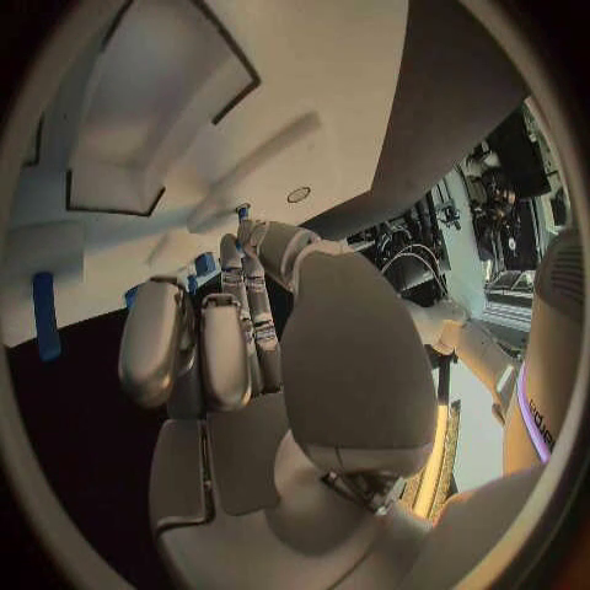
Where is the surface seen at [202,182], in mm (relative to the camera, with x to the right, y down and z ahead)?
(-52, -52, 81)

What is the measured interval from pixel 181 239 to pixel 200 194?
0.052m

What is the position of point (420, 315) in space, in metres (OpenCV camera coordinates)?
(0.316, 0.043, 0.325)

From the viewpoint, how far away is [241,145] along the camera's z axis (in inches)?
2.77

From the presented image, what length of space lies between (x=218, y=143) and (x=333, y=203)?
178mm

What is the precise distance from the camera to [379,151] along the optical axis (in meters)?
0.119

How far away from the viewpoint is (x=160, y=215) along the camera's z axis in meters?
0.086

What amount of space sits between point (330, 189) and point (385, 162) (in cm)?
6.9

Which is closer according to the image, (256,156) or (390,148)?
(256,156)

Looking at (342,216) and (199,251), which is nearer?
(199,251)

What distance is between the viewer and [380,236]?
125.1cm

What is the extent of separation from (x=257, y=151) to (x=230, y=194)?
0.106 ft

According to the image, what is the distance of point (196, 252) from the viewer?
0.524 feet

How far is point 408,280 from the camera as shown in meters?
1.213

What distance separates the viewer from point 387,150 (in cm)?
12.0

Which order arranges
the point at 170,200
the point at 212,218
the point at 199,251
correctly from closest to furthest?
1. the point at 170,200
2. the point at 212,218
3. the point at 199,251

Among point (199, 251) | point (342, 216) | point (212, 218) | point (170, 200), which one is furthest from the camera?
point (342, 216)

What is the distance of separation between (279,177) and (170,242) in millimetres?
103

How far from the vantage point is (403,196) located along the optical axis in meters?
0.286

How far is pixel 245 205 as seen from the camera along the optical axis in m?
0.121

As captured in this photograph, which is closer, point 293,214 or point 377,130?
point 377,130

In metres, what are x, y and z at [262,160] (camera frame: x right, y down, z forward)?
(-0.016, -0.062, 0.083)

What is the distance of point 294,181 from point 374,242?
1480mm
